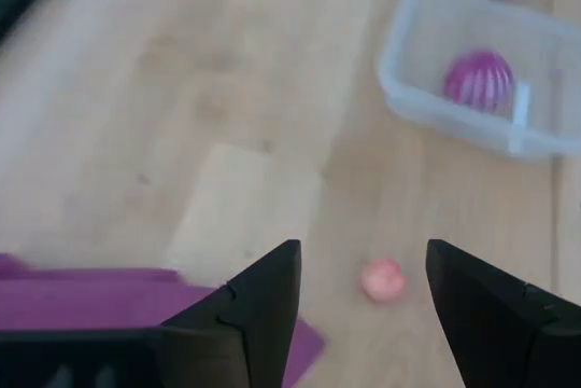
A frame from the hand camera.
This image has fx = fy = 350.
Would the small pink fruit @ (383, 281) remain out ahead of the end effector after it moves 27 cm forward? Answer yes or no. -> no
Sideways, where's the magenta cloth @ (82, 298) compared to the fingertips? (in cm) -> left 15.7 cm
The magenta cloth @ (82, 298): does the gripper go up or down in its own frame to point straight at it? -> down
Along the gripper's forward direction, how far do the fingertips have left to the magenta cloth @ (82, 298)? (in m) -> ~0.071 m
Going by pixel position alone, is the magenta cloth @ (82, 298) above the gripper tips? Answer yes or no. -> no
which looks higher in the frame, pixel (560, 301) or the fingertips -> the fingertips
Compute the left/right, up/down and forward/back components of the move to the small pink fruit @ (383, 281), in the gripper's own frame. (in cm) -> right 2.4 cm, down 8.8 cm, forward 11.9 cm
